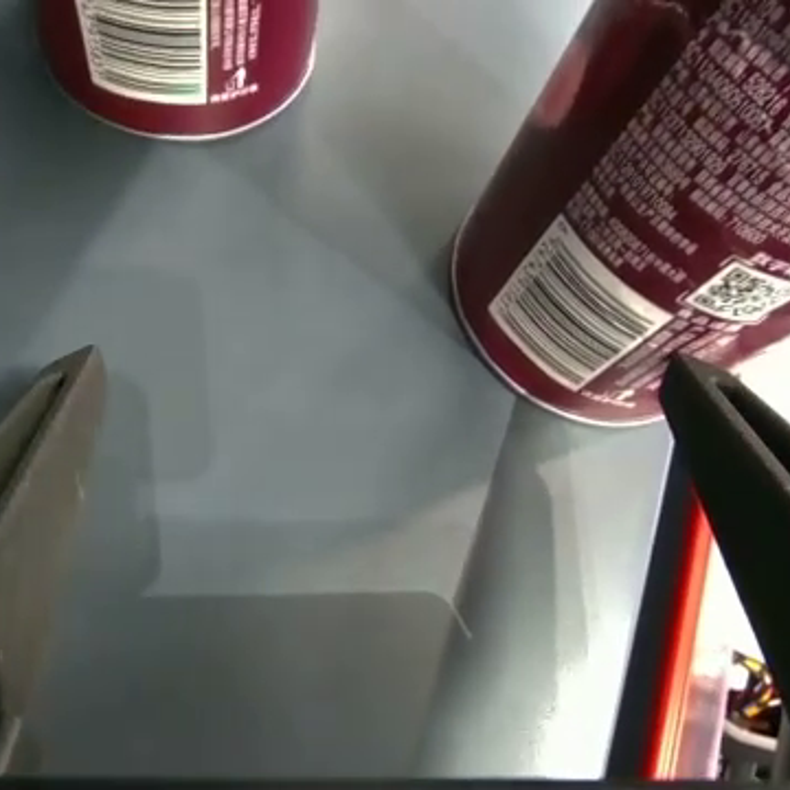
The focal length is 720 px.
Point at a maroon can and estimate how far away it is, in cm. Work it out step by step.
Location: (183, 69)
Edge pixels: (53, 70), (310, 70)
Apparent size = 310 - 53 = 257 px
Physical size ≈ 5.7 cm
Distance = focal length × physical size / apparent size = 720 × 5.7 / 257 = 16.0 cm
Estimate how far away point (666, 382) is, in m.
0.122
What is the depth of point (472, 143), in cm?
17.5
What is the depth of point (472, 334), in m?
0.156
